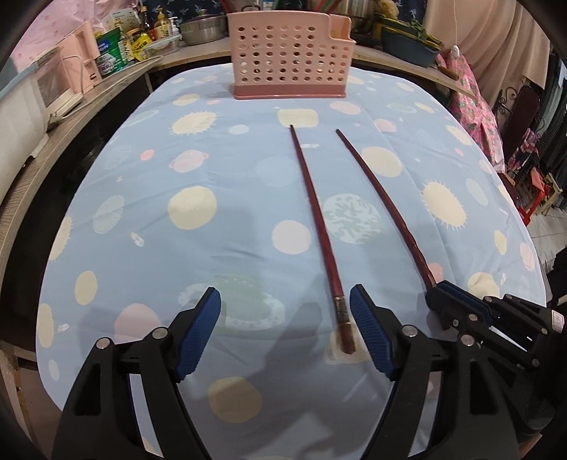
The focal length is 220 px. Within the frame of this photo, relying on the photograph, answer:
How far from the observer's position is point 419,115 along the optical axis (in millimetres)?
299

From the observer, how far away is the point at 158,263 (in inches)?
5.96

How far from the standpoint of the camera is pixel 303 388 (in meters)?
0.112

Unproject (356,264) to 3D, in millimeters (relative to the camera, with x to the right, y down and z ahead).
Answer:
(55, 26, 157)

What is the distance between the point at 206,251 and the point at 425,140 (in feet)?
1.068

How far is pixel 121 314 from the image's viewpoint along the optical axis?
127mm

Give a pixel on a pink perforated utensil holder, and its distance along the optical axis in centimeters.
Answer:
(288, 57), 23.9 centimeters

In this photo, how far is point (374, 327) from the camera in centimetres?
7.7

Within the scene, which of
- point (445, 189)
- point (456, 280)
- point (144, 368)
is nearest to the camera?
point (144, 368)

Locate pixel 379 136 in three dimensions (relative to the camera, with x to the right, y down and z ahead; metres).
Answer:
(0.124, -0.121, 0.244)

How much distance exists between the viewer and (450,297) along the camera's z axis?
0.116 meters

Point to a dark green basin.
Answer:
[406,45]

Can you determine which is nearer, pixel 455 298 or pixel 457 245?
pixel 455 298

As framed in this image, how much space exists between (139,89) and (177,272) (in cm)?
62.8

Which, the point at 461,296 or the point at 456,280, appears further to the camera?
the point at 456,280

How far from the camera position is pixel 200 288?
0.144m

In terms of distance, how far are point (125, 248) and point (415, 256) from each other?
0.252 metres

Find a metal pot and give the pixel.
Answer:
(203,27)

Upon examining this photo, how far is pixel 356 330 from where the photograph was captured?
13.1cm

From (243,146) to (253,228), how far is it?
0.348 ft
